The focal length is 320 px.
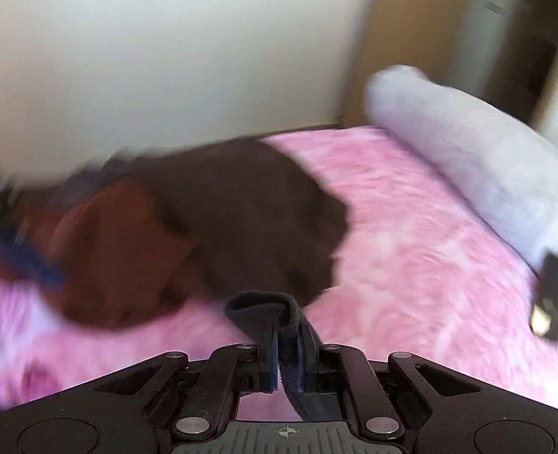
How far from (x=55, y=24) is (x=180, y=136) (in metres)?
0.78

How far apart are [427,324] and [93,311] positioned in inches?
14.43

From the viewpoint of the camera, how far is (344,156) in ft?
2.14

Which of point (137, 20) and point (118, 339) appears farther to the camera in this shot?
point (137, 20)

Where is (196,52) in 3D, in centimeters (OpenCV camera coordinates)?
(-35.8, -76.5, 123.5)

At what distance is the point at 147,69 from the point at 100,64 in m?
0.21

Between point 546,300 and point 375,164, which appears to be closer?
point 546,300

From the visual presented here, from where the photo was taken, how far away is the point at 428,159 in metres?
0.61

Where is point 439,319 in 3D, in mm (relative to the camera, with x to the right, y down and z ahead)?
(197, 110, 350)

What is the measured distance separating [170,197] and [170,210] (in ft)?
0.05

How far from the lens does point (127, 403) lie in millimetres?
58

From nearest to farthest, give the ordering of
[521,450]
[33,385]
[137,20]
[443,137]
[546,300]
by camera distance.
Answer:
[521,450], [33,385], [546,300], [443,137], [137,20]

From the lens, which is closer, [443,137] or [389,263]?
[389,263]

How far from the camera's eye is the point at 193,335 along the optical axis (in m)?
0.28

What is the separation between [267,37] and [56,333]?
155.4cm

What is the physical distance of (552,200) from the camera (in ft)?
1.49

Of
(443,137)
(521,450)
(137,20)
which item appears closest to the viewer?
(521,450)

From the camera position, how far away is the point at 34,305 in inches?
11.10

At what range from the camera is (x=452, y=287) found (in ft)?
1.30

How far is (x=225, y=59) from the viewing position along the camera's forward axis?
4.403 feet

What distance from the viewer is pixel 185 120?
137.9 centimetres

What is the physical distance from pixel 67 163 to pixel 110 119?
0.25 meters

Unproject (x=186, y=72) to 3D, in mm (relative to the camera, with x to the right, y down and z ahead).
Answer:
(-397, -678, 1261)
